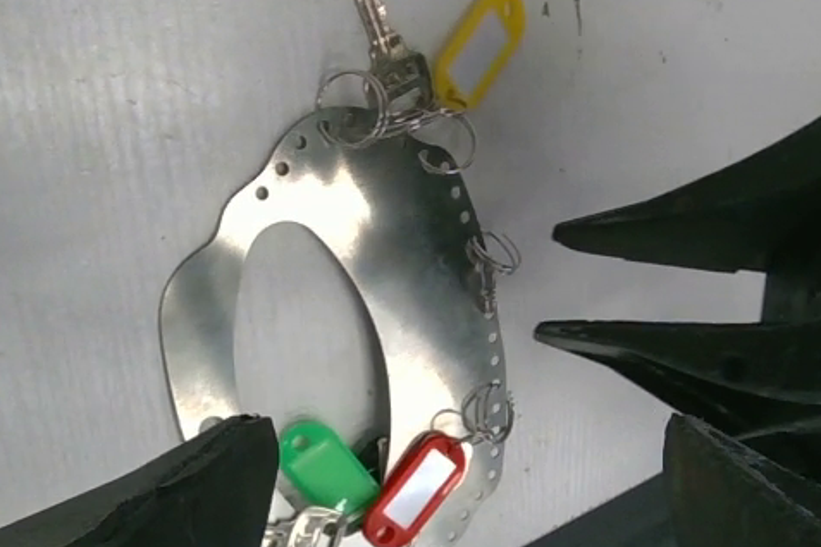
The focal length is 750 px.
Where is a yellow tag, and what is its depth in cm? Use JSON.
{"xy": [481, 47], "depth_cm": 26.2}
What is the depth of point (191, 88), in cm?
20.6
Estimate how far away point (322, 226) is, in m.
0.24
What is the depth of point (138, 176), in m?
0.20
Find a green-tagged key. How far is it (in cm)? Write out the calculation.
Location: (327, 477)
Opposite edges: (300, 491), (348, 449)
Size in the image = √((348 - 300)² + (491 - 449)²) = 64 px
Physical size ≈ 2.1 cm
Depth = focal length · physical size / size in the image = 750 · 2.1 / 64 = 24.6 cm
